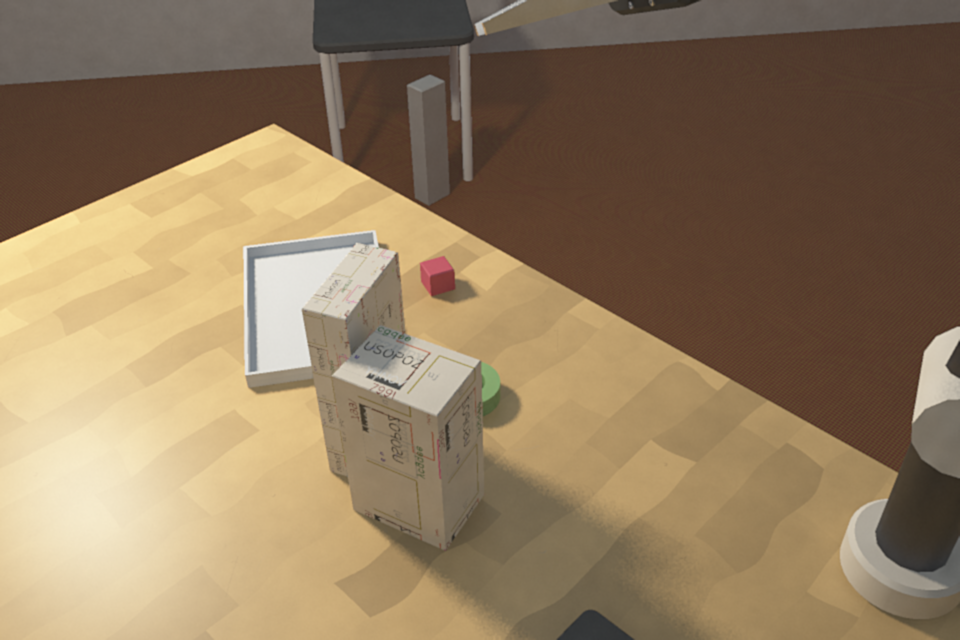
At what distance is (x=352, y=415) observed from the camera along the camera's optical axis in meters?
0.716

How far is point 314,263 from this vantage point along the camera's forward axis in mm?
1058

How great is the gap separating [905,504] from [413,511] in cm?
36.2

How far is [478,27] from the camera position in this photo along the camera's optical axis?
24.62 inches

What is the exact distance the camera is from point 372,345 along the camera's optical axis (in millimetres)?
723

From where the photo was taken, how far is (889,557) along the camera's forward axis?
71.0cm

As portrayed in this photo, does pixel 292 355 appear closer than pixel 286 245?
Yes

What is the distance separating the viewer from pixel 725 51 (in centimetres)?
354.4

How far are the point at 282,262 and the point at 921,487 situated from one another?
2.241 ft

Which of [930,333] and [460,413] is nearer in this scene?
[460,413]

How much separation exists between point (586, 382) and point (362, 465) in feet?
0.843

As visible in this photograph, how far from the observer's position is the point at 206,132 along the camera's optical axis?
314.0cm

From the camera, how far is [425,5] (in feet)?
9.019

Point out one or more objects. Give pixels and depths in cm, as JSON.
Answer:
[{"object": "block", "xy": [437, 275], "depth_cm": 99.9}]

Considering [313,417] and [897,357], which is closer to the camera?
[313,417]

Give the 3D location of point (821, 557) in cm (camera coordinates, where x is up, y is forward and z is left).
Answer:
(-18.7, 75.5, -26.9)

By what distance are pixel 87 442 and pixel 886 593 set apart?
2.220 ft

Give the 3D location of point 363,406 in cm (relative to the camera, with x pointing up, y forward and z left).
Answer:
(-6.3, 70.2, 8.5)
